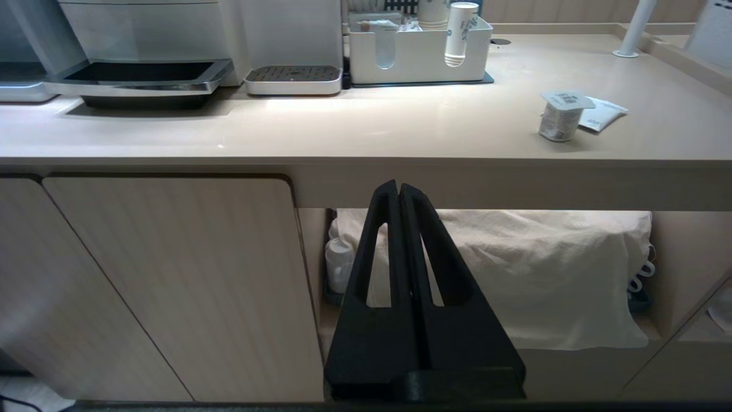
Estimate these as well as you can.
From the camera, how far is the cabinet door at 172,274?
About 28.2 inches
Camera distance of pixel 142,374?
About 39.4 inches
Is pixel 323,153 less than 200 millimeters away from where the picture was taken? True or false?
False
